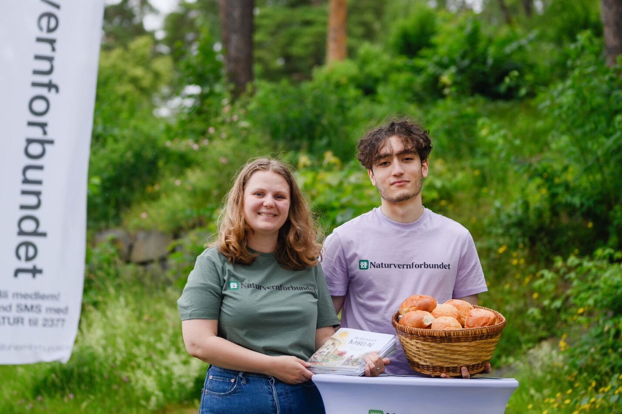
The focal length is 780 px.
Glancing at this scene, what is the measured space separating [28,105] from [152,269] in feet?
14.4

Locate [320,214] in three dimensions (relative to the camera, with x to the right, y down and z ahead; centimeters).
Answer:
(5, 3, 354)

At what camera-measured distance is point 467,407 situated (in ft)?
7.94

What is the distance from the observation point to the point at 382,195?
116 inches

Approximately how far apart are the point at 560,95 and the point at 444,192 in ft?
5.21

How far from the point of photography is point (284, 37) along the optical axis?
1087 inches

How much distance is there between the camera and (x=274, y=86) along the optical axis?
11225mm

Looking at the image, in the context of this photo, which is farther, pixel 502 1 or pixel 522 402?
pixel 502 1

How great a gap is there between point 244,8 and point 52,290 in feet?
24.9

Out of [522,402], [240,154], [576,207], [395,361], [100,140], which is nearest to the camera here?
[395,361]

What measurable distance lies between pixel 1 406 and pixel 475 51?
917 cm

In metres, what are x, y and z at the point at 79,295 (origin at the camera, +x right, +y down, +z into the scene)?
(-1.78, 0.68, 6.09)

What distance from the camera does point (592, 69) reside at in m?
7.90

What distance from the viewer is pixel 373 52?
1720cm

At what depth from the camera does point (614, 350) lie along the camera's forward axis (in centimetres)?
546

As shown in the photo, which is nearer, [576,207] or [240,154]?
[576,207]

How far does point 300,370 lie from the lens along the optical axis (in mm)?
2645

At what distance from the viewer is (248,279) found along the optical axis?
2754 mm

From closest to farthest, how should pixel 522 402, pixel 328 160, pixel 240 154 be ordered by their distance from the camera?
pixel 522 402 < pixel 328 160 < pixel 240 154

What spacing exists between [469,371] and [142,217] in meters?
8.64

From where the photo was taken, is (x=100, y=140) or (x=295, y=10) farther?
(x=295, y=10)

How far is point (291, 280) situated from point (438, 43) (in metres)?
11.3

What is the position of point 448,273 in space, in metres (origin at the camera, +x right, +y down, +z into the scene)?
(0.51, 0.24, 2.92)
